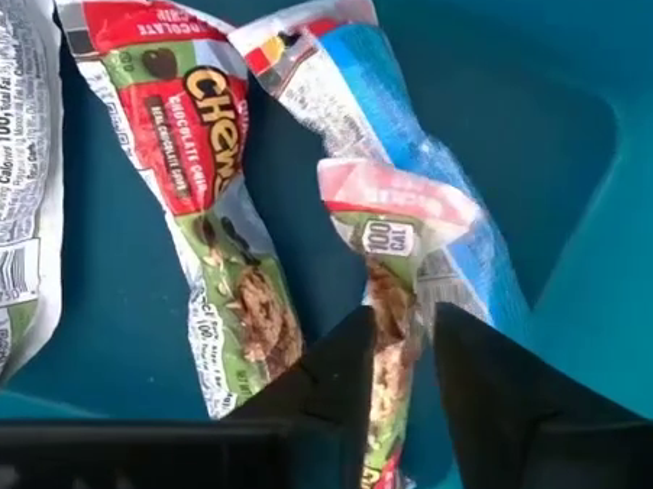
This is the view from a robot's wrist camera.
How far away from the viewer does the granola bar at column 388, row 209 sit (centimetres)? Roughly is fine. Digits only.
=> 10
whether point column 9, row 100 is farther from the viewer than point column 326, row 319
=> no
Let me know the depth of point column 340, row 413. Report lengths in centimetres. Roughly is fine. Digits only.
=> 6
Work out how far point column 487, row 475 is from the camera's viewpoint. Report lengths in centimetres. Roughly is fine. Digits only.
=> 7
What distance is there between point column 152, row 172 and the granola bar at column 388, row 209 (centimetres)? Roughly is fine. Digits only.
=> 6
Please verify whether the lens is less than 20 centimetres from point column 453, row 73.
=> yes
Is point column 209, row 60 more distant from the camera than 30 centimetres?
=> no
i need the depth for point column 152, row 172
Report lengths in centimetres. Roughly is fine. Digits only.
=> 11
